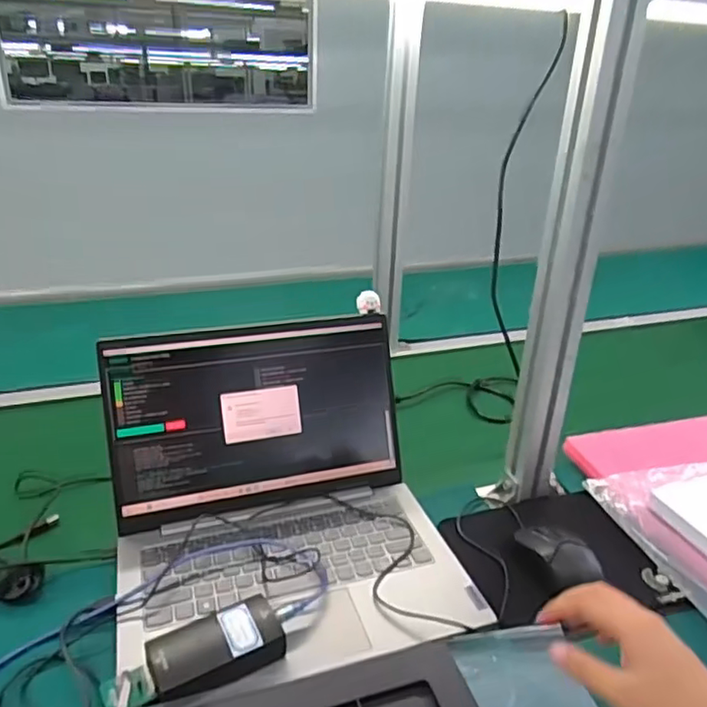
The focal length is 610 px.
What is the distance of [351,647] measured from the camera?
0.523m

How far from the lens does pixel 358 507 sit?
27.61 inches

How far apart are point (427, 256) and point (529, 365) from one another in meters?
0.405

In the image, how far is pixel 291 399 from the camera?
2.303 feet

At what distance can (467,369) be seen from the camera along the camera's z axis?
107.9 centimetres

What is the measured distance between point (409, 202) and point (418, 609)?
0.667 metres

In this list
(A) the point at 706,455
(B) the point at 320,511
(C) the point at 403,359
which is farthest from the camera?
(C) the point at 403,359

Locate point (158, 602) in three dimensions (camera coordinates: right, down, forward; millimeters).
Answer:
(-179, 229, 560)

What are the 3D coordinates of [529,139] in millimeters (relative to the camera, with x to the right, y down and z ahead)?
(245, -298, 847)

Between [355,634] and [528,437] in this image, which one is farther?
[528,437]

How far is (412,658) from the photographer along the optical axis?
49.8 centimetres

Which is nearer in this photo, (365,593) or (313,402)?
(365,593)

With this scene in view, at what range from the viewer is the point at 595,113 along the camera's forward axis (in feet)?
1.793

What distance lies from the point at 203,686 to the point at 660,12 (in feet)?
4.254

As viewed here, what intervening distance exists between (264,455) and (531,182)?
60.4 centimetres

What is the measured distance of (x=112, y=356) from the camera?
2.110ft

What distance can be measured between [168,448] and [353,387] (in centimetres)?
42.8

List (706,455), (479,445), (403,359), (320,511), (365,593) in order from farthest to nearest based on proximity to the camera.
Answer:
(403,359) → (479,445) → (706,455) → (320,511) → (365,593)

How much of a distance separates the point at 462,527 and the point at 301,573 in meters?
0.195

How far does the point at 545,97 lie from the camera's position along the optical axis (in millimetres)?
810

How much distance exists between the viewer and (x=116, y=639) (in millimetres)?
523

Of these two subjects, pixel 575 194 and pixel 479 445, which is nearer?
pixel 575 194

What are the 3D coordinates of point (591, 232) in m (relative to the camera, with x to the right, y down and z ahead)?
(0.235, -0.119, 0.600)
